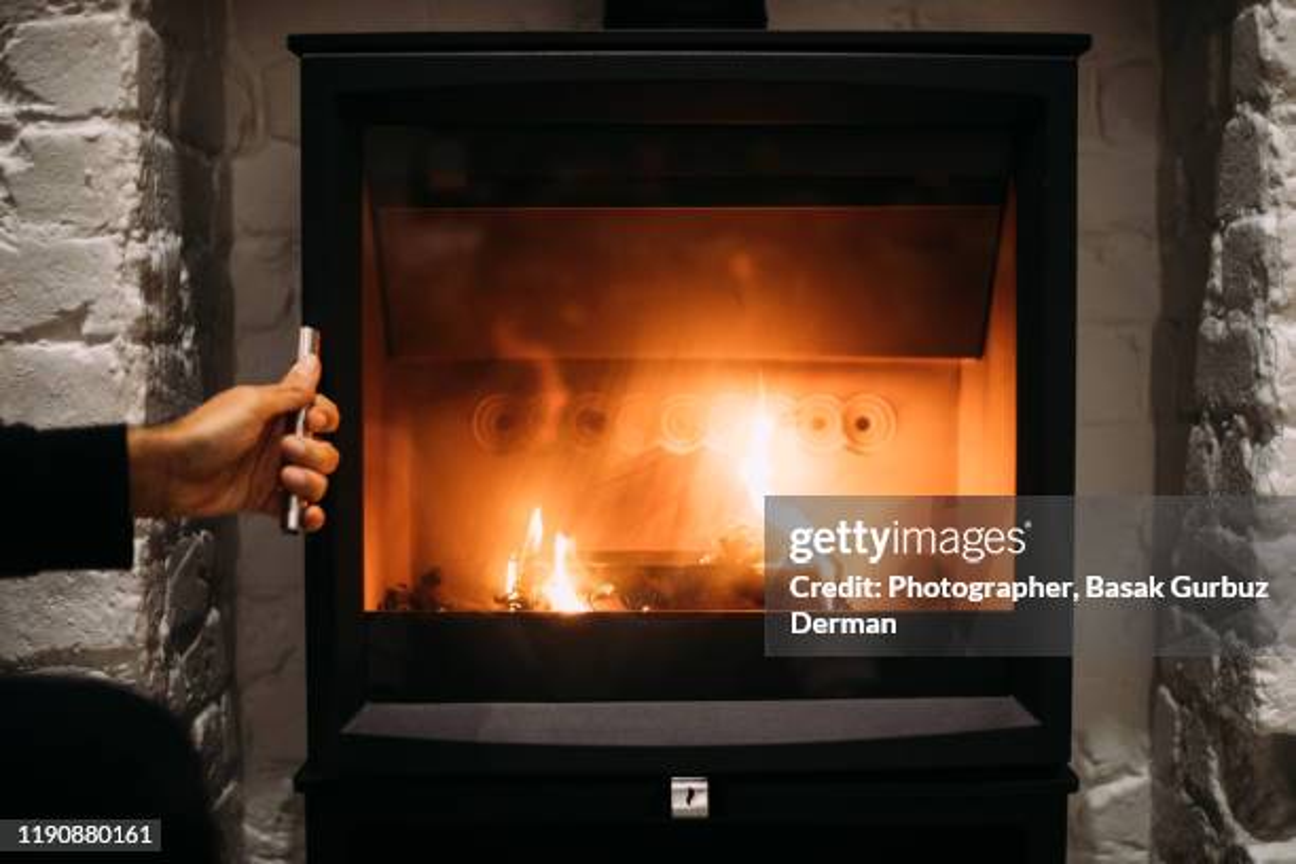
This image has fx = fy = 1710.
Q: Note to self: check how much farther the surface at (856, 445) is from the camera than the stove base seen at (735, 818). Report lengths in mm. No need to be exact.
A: 193 millimeters
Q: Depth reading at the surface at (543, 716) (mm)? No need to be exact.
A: 1172 millimeters
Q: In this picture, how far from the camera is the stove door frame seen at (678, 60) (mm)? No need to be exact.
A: 1142 millimeters
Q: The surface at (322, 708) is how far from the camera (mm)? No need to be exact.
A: 1155 millimeters
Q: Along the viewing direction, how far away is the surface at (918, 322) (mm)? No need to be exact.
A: 1273 millimeters
